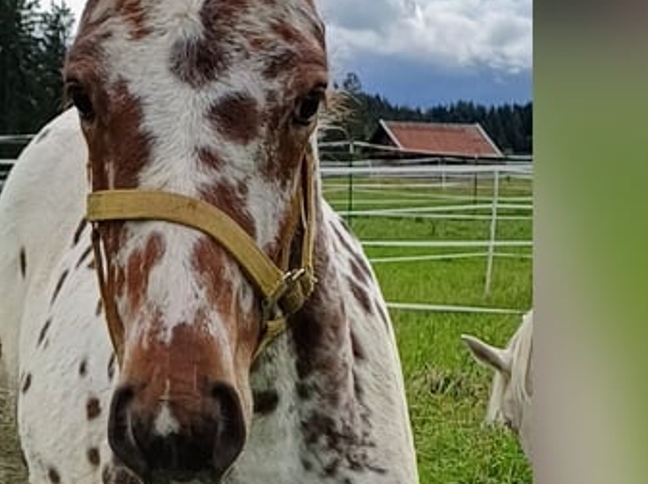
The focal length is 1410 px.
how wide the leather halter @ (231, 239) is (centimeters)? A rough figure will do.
16 cm
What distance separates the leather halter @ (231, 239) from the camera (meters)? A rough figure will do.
1.00 m
